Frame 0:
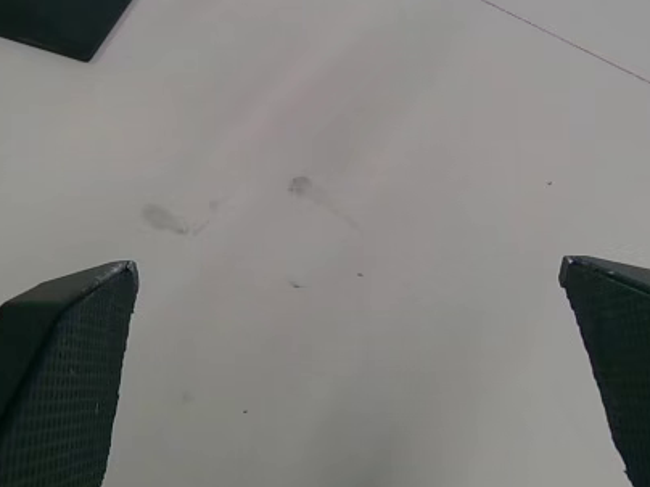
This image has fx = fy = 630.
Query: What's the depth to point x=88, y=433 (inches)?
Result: 3.1 inches
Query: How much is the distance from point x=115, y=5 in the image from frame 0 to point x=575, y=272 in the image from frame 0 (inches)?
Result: 9.5 inches
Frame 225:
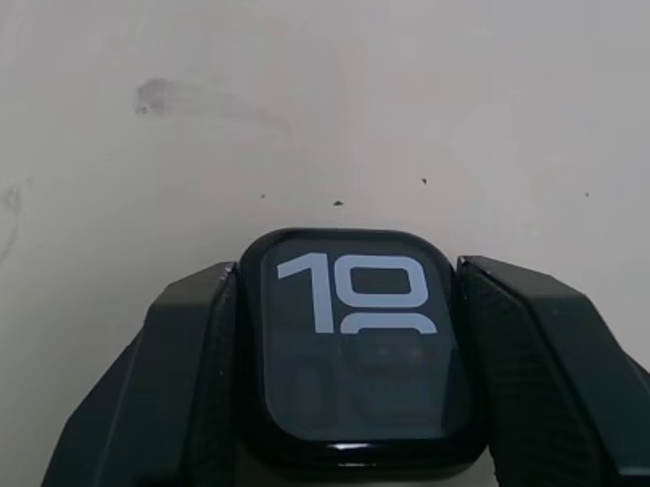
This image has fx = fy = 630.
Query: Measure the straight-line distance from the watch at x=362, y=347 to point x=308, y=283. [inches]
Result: 0.5 inches
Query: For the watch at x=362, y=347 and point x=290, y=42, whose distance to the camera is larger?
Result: Point x=290, y=42
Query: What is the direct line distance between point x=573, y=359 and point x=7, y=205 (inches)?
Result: 3.7 inches
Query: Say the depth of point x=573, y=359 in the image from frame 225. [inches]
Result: 2.7 inches
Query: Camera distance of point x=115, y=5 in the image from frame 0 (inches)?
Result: 10.7 inches
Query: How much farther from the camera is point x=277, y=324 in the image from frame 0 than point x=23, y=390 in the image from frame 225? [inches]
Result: 4.3 inches
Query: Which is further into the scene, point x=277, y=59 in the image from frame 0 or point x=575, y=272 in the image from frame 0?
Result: Point x=277, y=59 in the image from frame 0
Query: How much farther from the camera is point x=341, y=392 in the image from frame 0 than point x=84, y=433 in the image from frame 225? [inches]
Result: 5.0 inches
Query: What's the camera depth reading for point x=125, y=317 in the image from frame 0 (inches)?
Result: 3.9 inches
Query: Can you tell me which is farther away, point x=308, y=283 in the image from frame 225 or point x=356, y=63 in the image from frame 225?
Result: Point x=356, y=63 in the image from frame 225
